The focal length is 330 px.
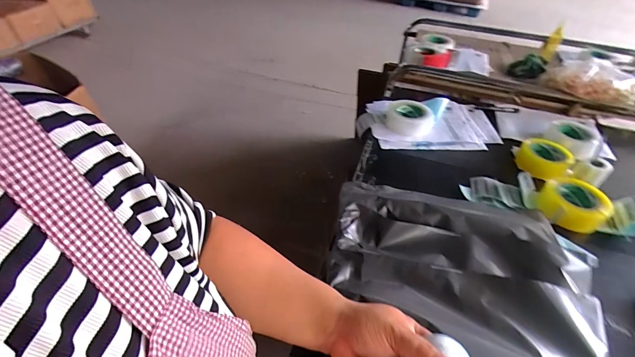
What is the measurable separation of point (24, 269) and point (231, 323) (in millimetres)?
150

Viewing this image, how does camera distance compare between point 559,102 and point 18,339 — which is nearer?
point 18,339

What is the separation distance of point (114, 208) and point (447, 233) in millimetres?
543

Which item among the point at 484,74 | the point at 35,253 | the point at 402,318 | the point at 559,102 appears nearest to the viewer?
the point at 35,253

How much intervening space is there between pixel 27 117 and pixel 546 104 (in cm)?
125.6

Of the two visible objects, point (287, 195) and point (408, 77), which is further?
point (287, 195)

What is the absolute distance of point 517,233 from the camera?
592 millimetres

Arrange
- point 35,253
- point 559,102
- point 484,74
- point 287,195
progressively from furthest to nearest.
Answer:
1. point 287,195
2. point 484,74
3. point 559,102
4. point 35,253

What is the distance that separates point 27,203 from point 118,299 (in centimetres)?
7.3

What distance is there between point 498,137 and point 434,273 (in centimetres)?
58.7

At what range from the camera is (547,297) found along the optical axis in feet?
1.576

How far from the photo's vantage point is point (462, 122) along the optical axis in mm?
969

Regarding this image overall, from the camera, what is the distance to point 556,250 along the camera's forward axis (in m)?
0.554

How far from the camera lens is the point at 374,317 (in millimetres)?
321

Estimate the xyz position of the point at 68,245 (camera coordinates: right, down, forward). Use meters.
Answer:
(-0.142, 0.038, 0.186)

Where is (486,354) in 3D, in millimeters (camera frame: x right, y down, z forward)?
(225, 235, 435)

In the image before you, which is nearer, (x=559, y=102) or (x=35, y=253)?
(x=35, y=253)

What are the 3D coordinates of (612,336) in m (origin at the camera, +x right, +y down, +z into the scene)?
(0.479, 0.256, 0.530)

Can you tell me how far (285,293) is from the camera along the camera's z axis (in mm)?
357

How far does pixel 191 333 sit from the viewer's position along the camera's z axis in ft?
0.763

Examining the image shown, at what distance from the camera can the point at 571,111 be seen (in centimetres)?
104.3

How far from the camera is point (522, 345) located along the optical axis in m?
0.442

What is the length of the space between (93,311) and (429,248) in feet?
1.687
